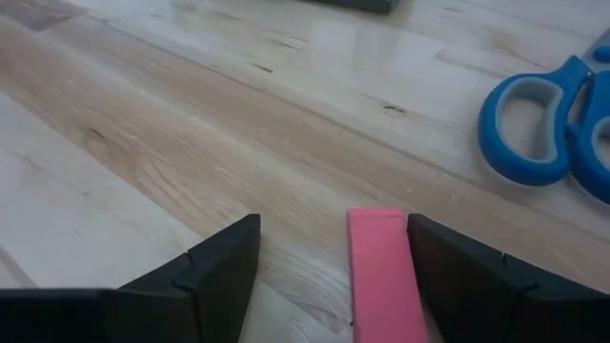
Query: From where this photo was taken, how far away is the small pink eraser at pixel (378, 272) (cm)? Reply in plain English.
Result: The small pink eraser at pixel (378, 272) sits about 8.4 centimeters away.
Query: Estimate the distance between the camera and the surface at (413, 252). Report lengths in cm. Reply in plain English.
Result: It's roughly 8.6 centimeters from the lens.
Query: Estimate the camera's range to the surface at (551, 66). Report lengths in cm. Reply in plain English.
Result: The camera is 13.7 centimeters from the surface at (551, 66).
